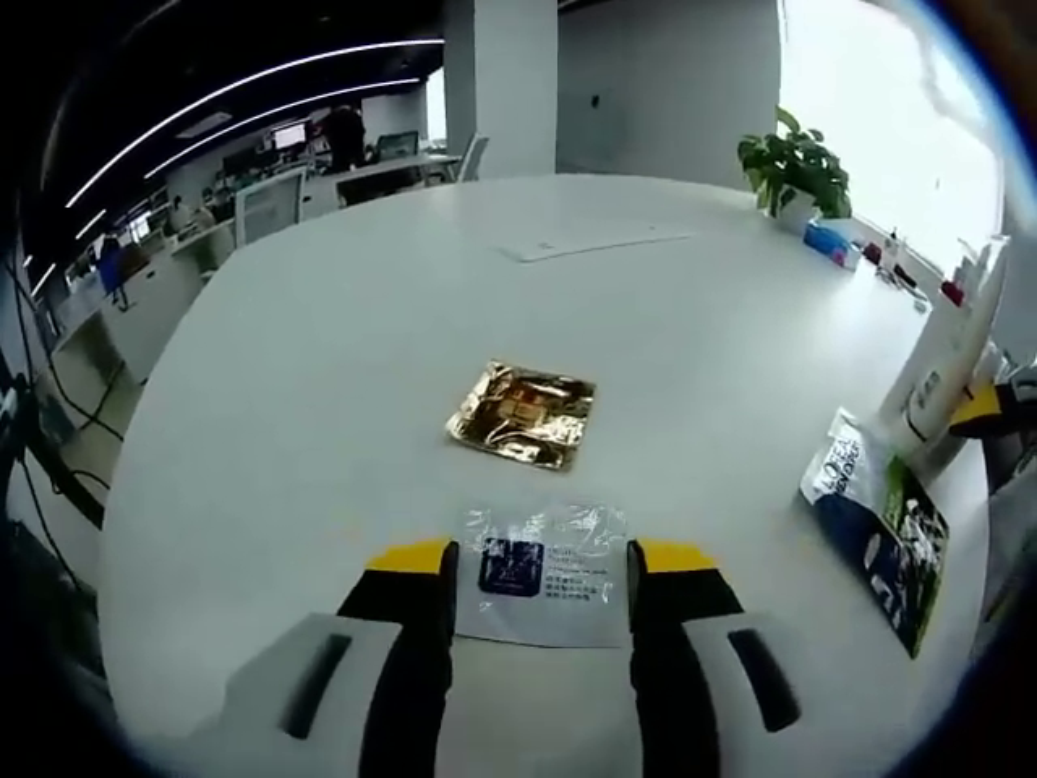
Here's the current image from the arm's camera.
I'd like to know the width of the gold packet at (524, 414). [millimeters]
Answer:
65 millimeters
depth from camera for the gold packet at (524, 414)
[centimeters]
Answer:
17.5 centimeters
